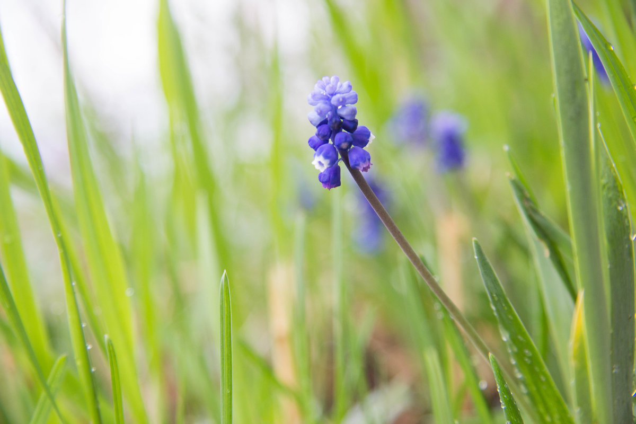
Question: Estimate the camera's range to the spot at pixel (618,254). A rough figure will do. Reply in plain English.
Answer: I'd estimate 150 mm.

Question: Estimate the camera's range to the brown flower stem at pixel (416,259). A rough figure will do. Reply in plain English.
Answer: I'd estimate 145 mm.

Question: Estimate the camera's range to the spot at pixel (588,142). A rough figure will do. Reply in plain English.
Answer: I'd estimate 137 mm.

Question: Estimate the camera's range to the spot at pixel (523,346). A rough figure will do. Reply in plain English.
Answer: I'd estimate 160 mm.

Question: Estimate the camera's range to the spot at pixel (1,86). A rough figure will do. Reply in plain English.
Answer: I'd estimate 168 mm.

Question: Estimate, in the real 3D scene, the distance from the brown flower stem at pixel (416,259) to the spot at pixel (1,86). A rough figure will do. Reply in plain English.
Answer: ~137 mm

